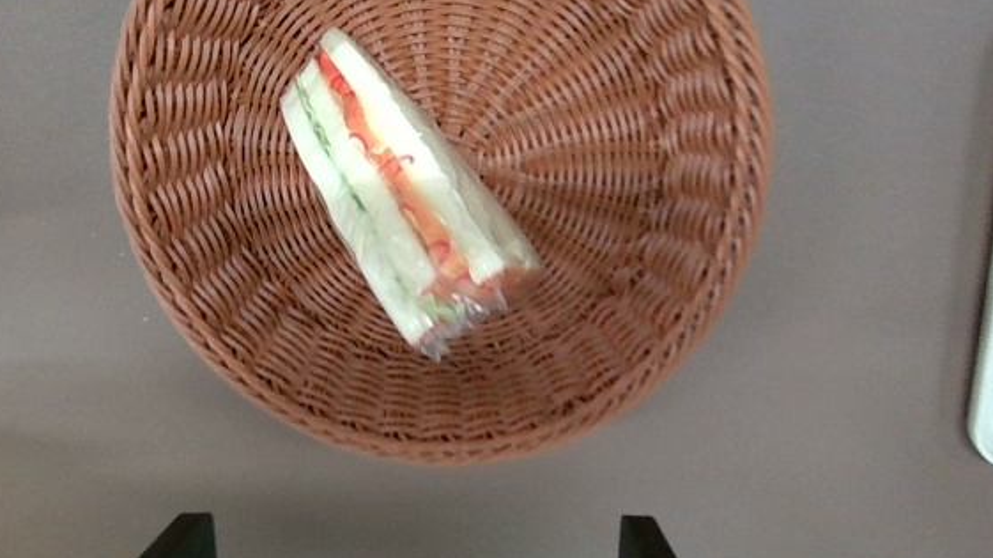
To bring the tool in line with the sandwich at (399, 201), nudge it left.
From the fingertips, the distance to the basket at (611, 139) comes to 23.7 cm.
Measured along the approach axis, the fingertips are short of the sandwich at (399, 201) by 11.6 cm.
